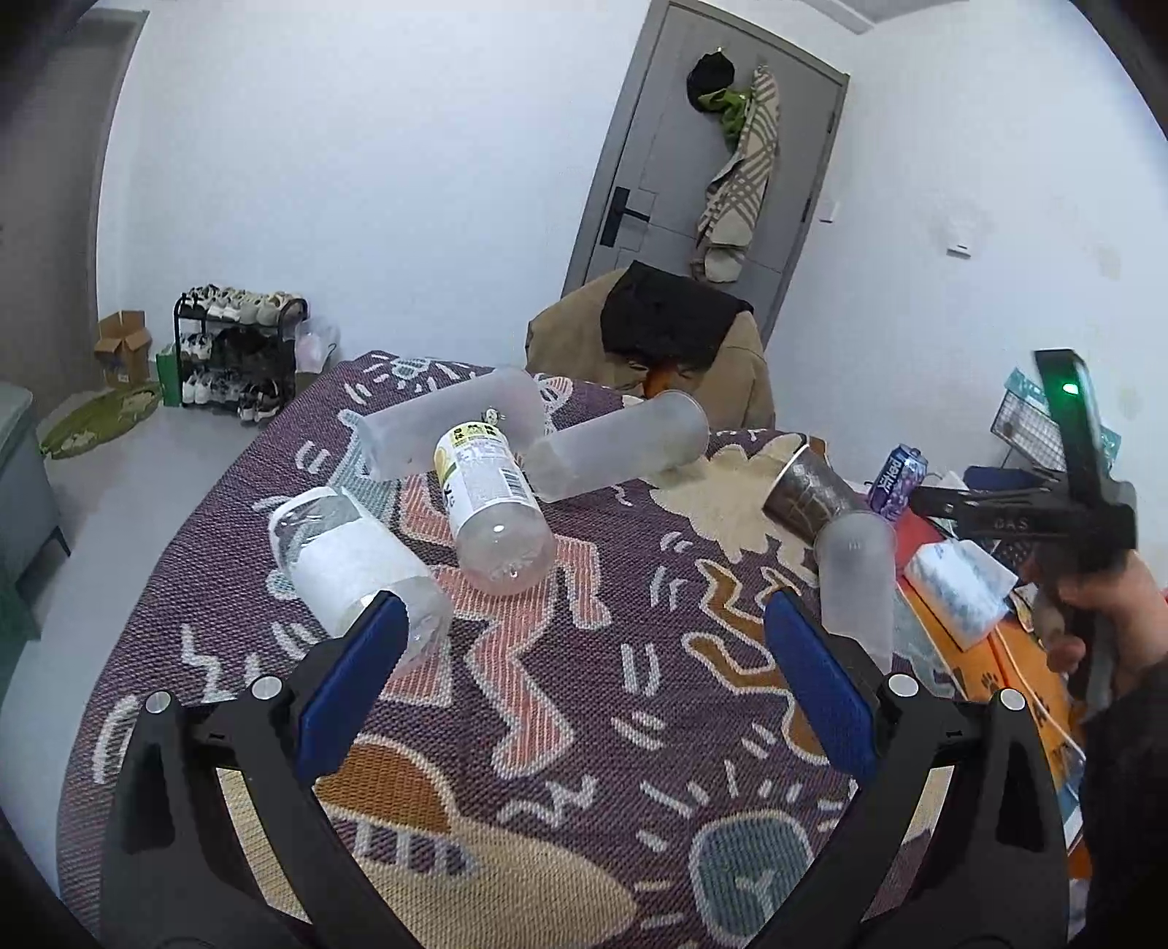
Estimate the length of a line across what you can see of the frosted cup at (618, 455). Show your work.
Actual size ≈ 7.0 cm
Endpoints: (604, 415), (628, 480)
Size in pixels = √((628 - 604)² + (480 - 415)²) = 69 px
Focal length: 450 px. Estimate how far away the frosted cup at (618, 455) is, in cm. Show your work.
Depth = focal length · actual size / size in pixels = 450 · 7.0 / 69 = 45.7 cm
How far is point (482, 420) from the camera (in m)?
0.373
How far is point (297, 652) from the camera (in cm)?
20.3
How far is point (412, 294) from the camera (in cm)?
158.9
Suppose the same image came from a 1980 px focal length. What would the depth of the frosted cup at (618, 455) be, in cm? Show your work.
Depth = focal length · actual size / size in pixels = 1980 · 7.0 / 69 = 200.9 cm
